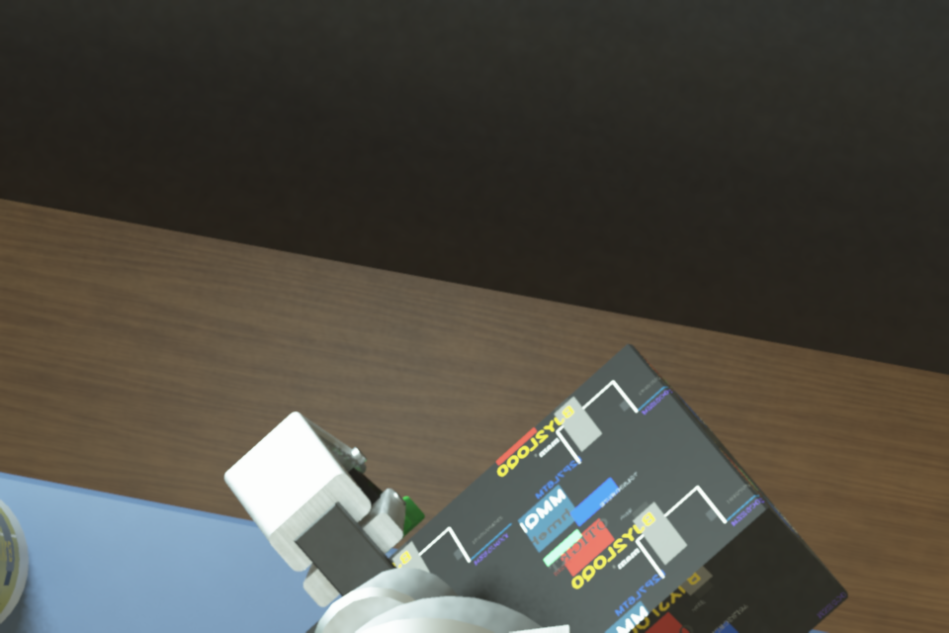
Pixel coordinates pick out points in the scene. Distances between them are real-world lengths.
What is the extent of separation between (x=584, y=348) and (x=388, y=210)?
0.320 m

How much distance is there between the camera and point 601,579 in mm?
661

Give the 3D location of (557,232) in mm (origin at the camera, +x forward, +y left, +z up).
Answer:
(1435, -46, 47)

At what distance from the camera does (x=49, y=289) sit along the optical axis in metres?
1.779

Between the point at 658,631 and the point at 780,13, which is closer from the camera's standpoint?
the point at 658,631

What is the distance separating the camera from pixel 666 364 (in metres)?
1.752

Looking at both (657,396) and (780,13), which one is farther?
(780,13)

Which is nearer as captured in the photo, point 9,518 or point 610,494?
point 610,494

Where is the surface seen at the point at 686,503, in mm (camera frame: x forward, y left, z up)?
(659, -55, -48)

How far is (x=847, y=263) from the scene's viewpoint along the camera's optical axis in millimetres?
1342

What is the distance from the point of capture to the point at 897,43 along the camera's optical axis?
85.3 centimetres

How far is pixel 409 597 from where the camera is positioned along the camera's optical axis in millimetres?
551

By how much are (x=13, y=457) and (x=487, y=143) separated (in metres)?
0.682

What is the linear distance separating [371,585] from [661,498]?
0.128 metres

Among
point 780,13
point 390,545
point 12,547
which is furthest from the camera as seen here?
point 12,547

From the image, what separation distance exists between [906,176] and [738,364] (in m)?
0.678

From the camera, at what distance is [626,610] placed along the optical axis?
647 millimetres

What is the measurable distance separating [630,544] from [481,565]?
0.170 ft

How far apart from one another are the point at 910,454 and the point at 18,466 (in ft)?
2.011

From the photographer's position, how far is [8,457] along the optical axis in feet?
5.797

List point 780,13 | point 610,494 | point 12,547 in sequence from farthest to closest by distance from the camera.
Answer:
point 12,547, point 780,13, point 610,494

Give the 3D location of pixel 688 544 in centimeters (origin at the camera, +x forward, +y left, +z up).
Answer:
(64.8, -5.4, -5.8)

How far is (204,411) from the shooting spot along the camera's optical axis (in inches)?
69.44
